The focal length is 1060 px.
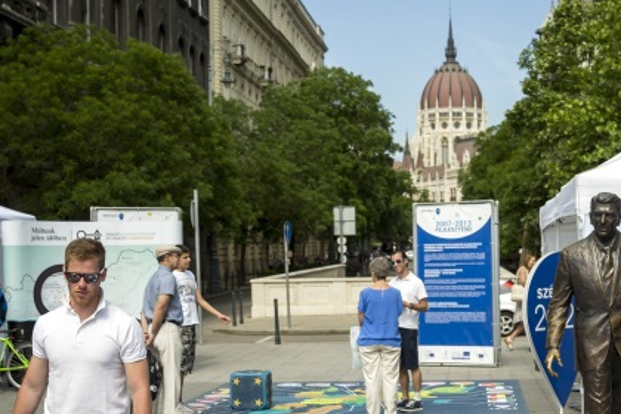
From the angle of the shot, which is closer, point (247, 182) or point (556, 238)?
point (556, 238)

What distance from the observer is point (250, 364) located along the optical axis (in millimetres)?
19186

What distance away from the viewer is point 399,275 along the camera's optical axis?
1323cm

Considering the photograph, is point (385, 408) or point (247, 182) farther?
point (247, 182)

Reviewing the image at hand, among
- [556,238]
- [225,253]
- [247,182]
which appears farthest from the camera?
[225,253]

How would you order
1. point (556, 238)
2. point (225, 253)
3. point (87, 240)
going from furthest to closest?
point (225, 253), point (556, 238), point (87, 240)

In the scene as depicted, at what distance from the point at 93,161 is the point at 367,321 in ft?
71.9

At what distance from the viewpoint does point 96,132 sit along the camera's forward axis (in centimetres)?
3152

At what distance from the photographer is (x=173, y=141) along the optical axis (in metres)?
32.9

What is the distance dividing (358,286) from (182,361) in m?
18.0

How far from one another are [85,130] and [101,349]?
27.0 metres

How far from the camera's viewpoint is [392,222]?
8007 centimetres

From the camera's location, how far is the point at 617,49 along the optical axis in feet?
96.3

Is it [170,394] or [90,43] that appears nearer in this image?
[170,394]

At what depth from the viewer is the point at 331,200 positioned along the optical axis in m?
60.2

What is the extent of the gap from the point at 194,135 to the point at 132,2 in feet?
58.1

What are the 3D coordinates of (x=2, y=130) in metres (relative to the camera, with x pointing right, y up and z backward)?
(-8.33, 2.01, -31.05)

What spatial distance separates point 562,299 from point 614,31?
23.7 m

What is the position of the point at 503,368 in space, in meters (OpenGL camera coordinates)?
(3.23, -2.72, -17.54)

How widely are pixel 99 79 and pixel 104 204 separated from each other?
383cm

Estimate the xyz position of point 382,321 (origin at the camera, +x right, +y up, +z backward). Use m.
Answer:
(0.76, -1.23, -11.35)

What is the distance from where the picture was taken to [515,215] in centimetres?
5286

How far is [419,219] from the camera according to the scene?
17.5 metres
